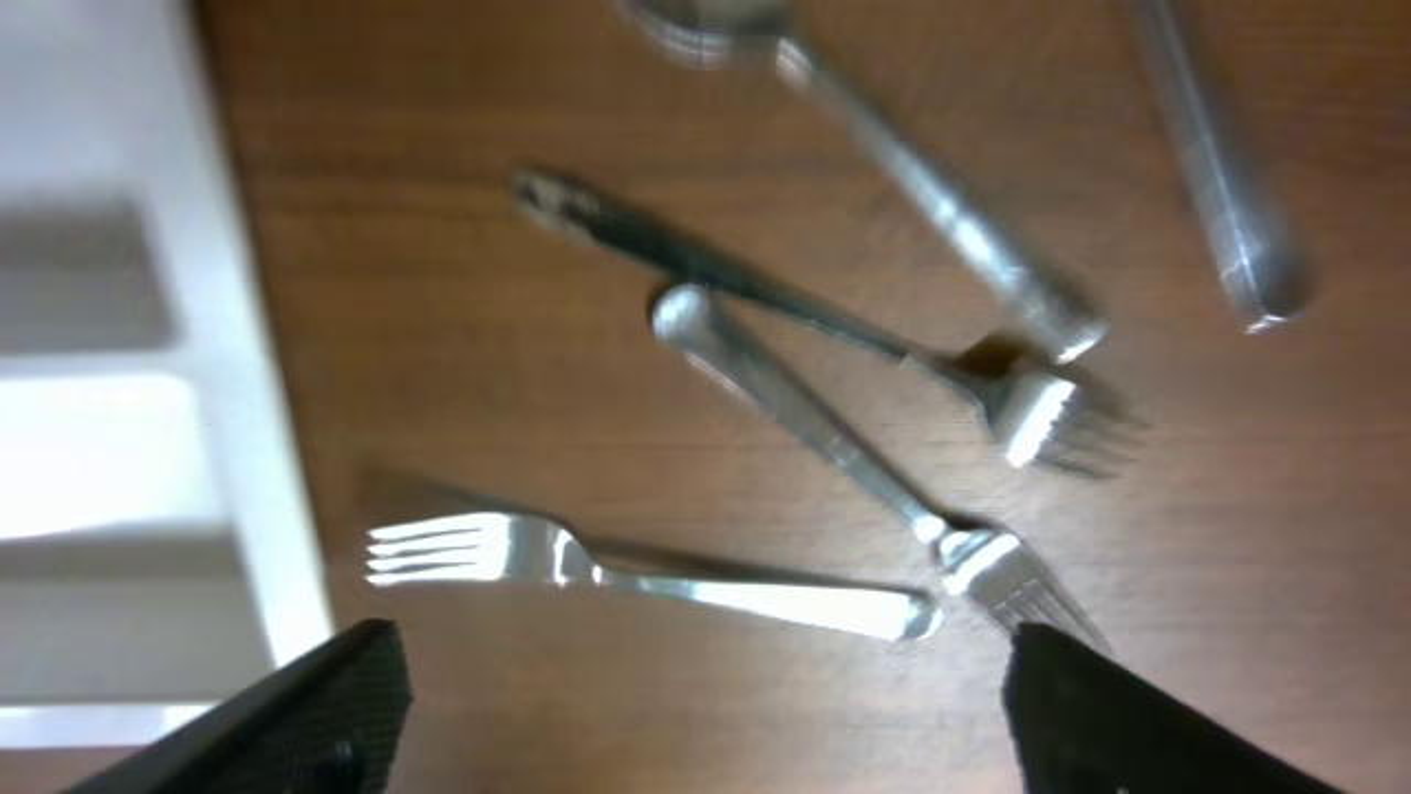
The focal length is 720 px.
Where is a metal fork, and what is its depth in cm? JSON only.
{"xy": [1054, 417], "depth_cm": 22.6}
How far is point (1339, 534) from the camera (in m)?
0.244
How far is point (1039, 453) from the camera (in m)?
0.231
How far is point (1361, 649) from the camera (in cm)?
26.3
